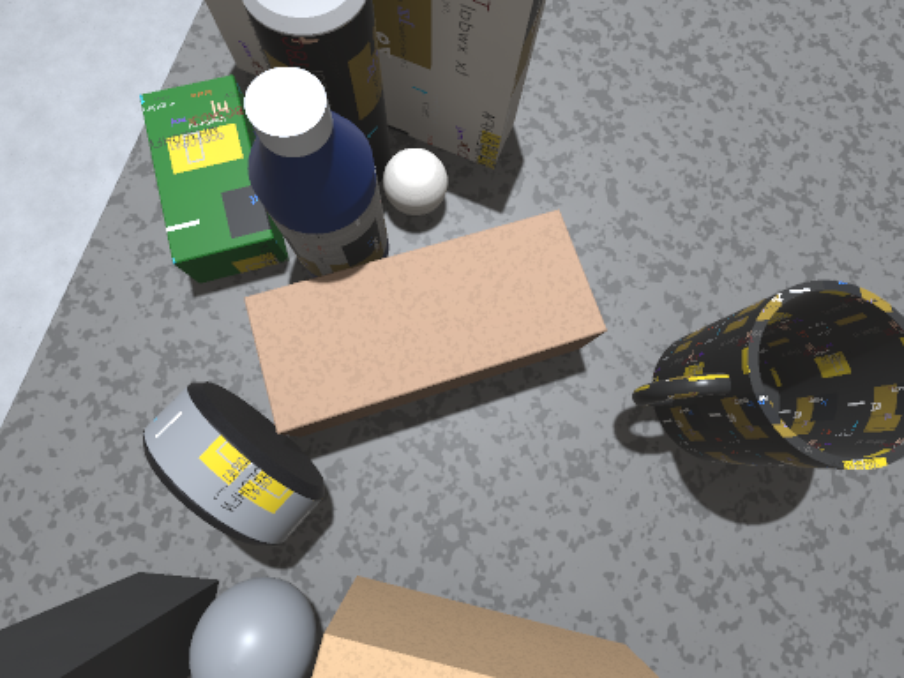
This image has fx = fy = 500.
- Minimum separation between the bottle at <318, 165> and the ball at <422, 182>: 0.4 in
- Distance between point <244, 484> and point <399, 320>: 4.1 in
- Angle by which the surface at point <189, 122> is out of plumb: 90 degrees
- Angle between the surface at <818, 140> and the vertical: 90 degrees
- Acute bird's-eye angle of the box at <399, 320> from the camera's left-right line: 18 degrees
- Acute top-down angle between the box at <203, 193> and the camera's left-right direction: 73 degrees
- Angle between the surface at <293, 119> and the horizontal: 0 degrees
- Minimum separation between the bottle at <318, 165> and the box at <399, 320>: 0.2 in
